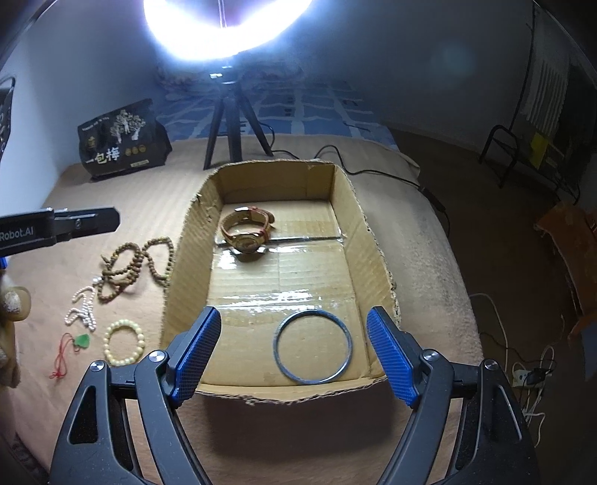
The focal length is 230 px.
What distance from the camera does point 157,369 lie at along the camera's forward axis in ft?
0.203

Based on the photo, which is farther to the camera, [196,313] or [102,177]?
[102,177]

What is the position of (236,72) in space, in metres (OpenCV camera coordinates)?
(-0.082, -0.254, 0.253)

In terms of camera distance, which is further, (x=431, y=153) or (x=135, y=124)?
(x=431, y=153)

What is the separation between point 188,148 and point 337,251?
412mm

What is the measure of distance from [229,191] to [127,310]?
20.8cm

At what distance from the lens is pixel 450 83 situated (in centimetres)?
101.0

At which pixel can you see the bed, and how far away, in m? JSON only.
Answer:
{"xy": [111, 194], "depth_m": 0.356}

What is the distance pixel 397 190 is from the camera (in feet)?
1.181

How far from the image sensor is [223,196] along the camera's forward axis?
307 millimetres

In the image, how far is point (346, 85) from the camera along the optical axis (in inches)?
39.36

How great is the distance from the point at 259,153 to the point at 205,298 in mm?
318

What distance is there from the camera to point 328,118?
0.604 m

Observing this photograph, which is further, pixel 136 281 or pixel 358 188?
pixel 358 188

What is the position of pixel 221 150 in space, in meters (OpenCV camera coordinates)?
(-0.152, -0.205, 0.435)

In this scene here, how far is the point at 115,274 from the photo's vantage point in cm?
23.2

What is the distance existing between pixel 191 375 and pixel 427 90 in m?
1.838

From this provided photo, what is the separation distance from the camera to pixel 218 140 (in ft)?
1.519
